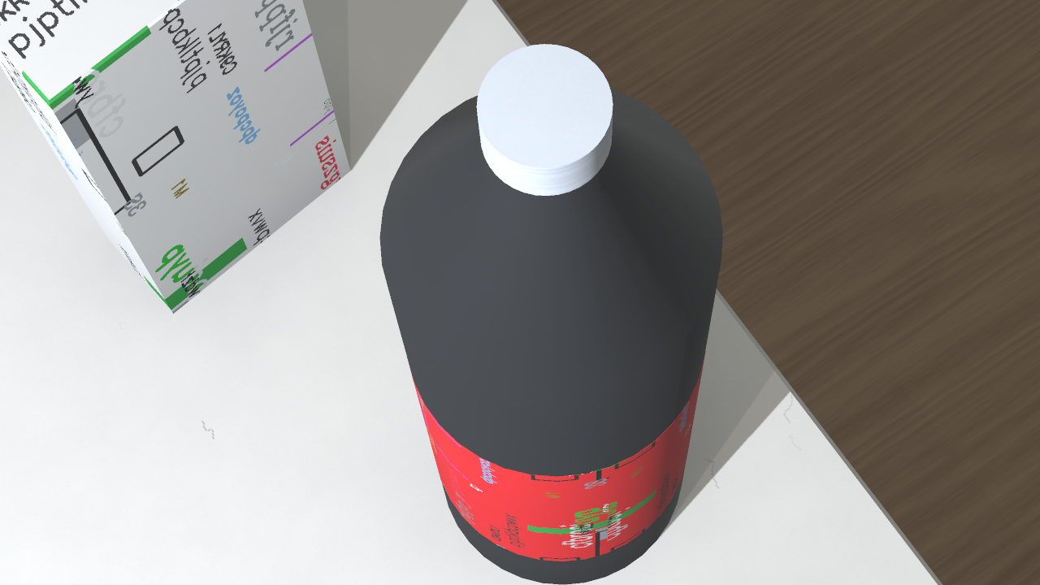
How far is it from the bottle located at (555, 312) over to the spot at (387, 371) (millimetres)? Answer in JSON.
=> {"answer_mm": 275}
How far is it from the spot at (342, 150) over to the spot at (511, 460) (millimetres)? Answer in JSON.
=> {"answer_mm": 225}
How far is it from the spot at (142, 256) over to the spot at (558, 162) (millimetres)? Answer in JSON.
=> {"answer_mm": 300}
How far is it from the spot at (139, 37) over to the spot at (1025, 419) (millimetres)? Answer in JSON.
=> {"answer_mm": 1003}
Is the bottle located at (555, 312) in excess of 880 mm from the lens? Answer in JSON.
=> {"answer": false}
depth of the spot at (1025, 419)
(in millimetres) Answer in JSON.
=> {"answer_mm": 1463}
